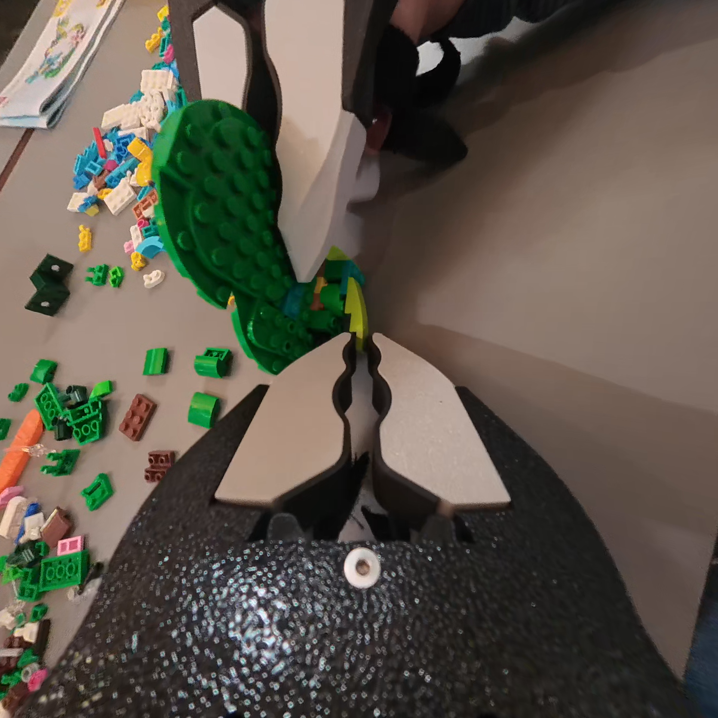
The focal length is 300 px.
<question>I'd like the distance from the camera to the point at (x=73, y=559).</question>
<answer>17.0 centimeters, roughly.</answer>
<question>camera to the point at (x=28, y=82) distance pls</question>
<answer>Roughly 33.6 centimeters.</answer>
<question>What distance is the point at (x=16, y=152) from the camera at?</question>
<answer>Around 32.6 centimeters.</answer>
<question>Hey, which is nearer the camera, the point at (x=447, y=220) or the point at (x=118, y=401)?</question>
<answer>the point at (x=447, y=220)</answer>
<question>How much distance separates the camera from the point at (x=573, y=232)?</question>
<answer>Roughly 13.1 centimeters from the viewpoint.</answer>
